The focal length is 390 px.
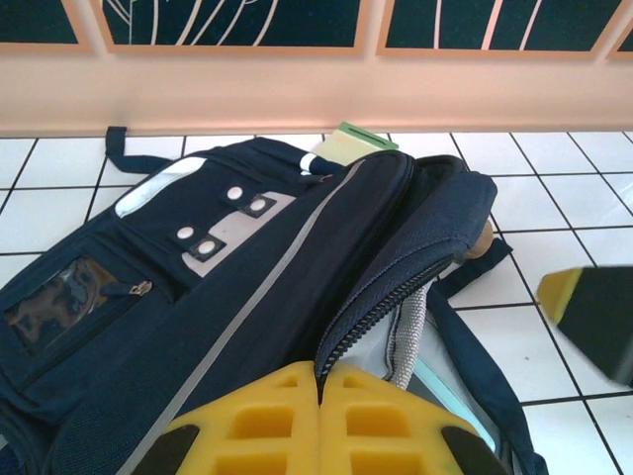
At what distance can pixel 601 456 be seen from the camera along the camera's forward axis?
0.335 m

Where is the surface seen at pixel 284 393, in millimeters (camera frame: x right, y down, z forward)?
(-6, 30, 75)

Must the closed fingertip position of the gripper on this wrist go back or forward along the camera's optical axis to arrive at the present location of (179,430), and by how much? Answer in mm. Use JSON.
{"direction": "back", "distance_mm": 30}

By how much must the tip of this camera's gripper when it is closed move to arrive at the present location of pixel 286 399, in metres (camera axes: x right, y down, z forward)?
(-0.007, -0.004, -0.021)

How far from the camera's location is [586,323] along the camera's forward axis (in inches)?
7.55

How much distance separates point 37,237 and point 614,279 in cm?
52.1

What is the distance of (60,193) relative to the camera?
0.478 meters

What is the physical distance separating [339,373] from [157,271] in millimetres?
317

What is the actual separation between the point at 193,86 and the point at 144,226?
25.3 centimetres

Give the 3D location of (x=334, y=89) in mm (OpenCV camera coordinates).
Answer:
(29, -218, 566)

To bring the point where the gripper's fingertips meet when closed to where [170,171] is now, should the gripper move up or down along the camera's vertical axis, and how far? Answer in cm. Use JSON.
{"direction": "up", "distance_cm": 10.7}

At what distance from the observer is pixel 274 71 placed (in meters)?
0.537

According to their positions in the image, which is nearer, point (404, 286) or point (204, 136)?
point (404, 286)

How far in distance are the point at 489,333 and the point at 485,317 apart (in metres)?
0.019

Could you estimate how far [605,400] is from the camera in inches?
14.36

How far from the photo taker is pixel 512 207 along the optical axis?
515 millimetres

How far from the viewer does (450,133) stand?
0.606m

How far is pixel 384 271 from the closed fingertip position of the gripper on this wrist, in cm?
3.1

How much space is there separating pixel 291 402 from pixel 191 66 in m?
0.541

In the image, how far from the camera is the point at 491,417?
309mm

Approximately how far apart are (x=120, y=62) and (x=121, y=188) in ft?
0.545

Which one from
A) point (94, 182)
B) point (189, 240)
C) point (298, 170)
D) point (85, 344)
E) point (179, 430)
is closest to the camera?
point (179, 430)

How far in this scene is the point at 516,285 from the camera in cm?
43.8

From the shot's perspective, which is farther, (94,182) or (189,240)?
(94,182)

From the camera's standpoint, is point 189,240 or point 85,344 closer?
point 85,344

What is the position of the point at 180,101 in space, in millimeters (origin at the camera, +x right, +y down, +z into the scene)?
(-191, -197, 554)

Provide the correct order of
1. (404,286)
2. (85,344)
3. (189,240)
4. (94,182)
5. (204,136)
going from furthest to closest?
(204,136) → (94,182) → (189,240) → (85,344) → (404,286)
